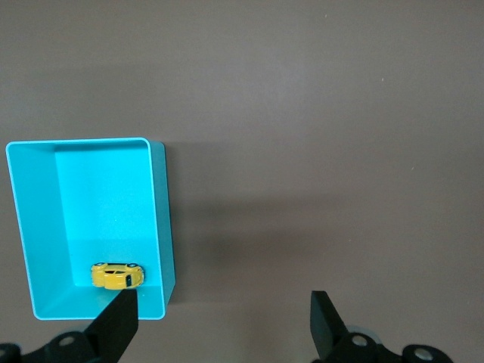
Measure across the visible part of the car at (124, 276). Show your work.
Actual size ~ 10.2 cm
Edges: (91, 276), (144, 276)
Size in pixels = 144 - 91 = 53 px
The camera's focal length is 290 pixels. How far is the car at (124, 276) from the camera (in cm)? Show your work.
Distance from the camera = focal length * actual size / size in pixels = 290 * 10.2 / 53 = 55.8 cm
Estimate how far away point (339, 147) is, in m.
0.552
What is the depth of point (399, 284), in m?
0.595
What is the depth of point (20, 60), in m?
0.549
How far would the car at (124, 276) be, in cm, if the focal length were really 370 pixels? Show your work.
Distance from the camera = focal length * actual size / size in pixels = 370 * 10.2 / 53 = 71.2 cm
